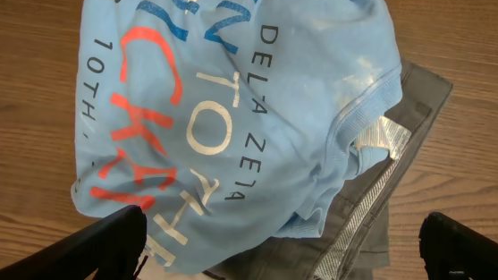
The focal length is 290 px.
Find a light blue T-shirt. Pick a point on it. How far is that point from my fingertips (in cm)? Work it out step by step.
Where the fingertips would meet: at (282, 222), depth ≈ 9.5 cm
Light blue T-shirt: at (237, 82), depth ≈ 19.6 cm
Ahead = object depth - fingertip depth = 19.6 - 9.5 = 10.1 cm
Right of the fingertips ≈ -3.1 cm
Down from the fingertips ≈ -5.9 cm
Total distance = √(ahead² + right² + down²) = √(10.1² + (-3.1)² + (-5.9)²) = 12.1 cm
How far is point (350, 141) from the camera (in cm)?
20.3
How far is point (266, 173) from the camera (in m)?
0.206
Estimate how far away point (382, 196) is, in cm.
24.2
